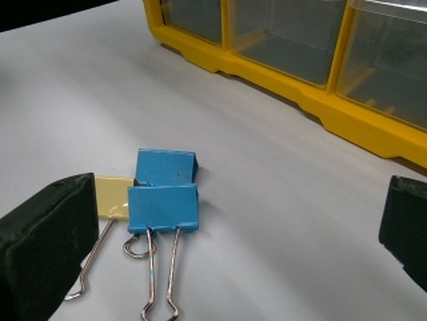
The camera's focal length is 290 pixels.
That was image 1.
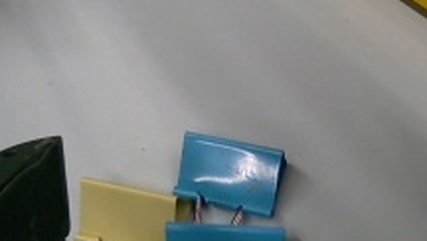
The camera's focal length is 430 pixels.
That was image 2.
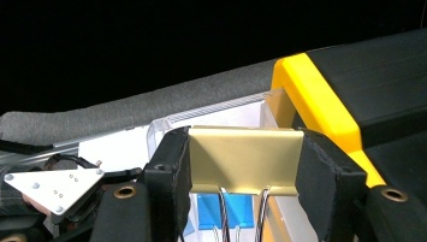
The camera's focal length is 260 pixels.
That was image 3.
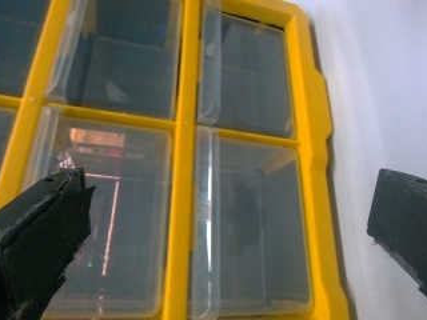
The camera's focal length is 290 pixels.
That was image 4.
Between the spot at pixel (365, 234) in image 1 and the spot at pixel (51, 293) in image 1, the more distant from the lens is the spot at pixel (365, 234) in image 1.
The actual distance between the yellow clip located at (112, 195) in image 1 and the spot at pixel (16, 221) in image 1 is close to 129 millimeters.
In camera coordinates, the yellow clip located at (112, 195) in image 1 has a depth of 186 millimeters.
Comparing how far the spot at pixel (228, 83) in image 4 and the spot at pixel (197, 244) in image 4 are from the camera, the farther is the spot at pixel (228, 83) in image 4.
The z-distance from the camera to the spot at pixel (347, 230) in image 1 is 172 millimeters.
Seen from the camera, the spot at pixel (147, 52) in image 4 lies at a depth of 215 millimeters.
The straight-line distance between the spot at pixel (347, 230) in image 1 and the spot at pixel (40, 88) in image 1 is 342 millimeters.
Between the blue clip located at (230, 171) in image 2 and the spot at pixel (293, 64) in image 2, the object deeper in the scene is the spot at pixel (293, 64) in image 2.
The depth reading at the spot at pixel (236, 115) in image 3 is 173 millimeters.
